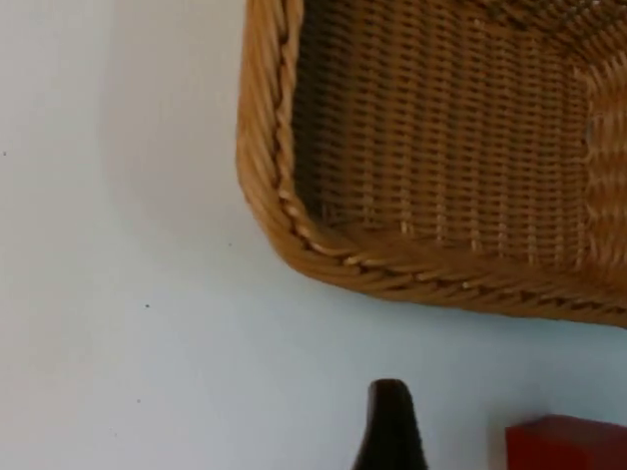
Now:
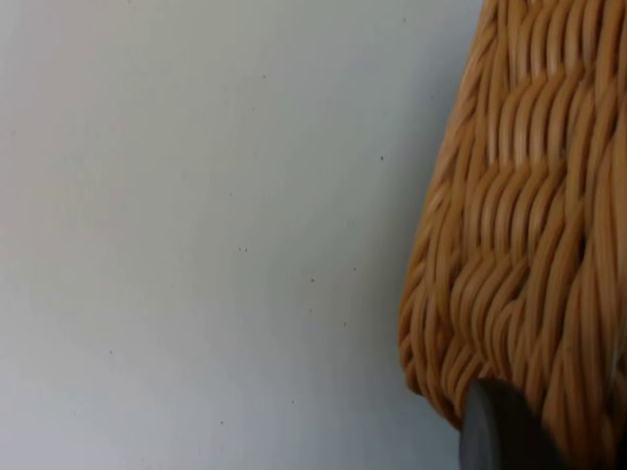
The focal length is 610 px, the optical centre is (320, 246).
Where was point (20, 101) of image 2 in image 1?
out of view
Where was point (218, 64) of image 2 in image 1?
out of view
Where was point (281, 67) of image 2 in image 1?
out of view
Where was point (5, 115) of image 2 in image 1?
out of view
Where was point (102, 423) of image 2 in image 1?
[129, 238]
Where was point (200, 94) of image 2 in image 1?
out of view
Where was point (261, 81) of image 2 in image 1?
out of view
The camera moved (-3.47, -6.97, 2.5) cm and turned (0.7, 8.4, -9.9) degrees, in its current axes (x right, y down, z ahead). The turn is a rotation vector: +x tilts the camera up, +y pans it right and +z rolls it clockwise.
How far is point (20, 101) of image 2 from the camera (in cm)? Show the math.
Same point in image 1: out of view, so can't triangulate
Depth by eye ≈ 17.1 cm
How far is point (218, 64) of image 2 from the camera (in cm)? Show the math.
Same point in image 1: out of view, so can't triangulate
Depth by eye ≈ 21.7 cm
